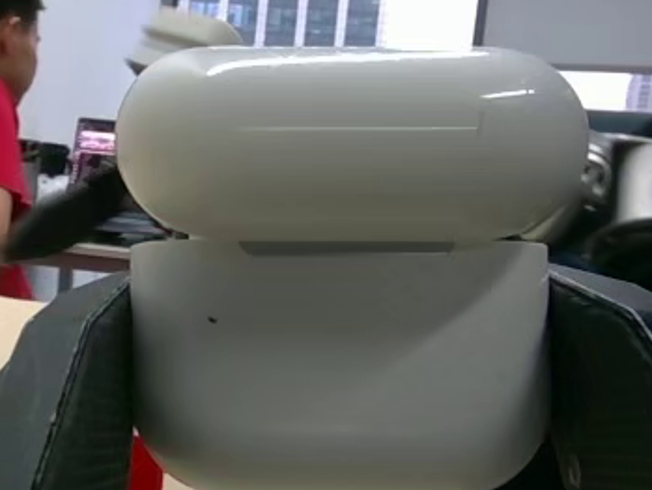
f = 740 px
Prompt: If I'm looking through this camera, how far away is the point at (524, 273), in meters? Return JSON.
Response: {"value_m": 0.089}

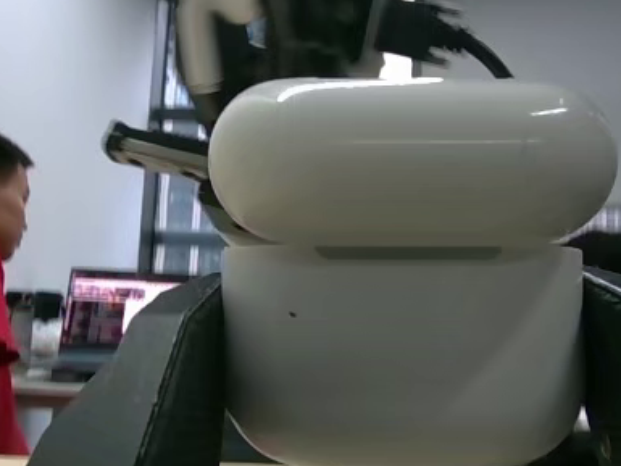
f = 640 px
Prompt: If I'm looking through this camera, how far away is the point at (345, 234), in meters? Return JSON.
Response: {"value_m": 0.084}

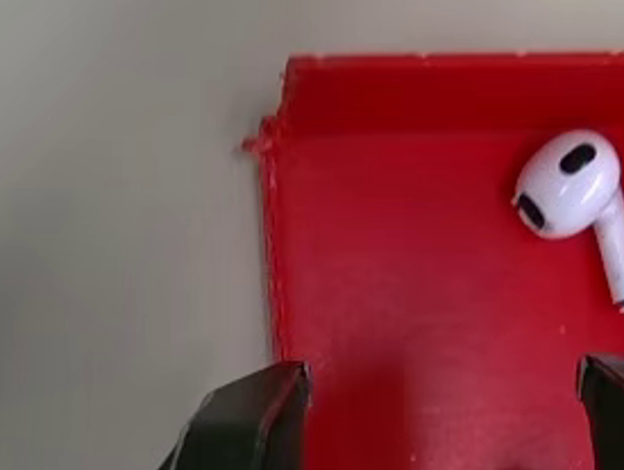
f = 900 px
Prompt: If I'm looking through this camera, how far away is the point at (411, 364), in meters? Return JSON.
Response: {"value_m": 0.162}

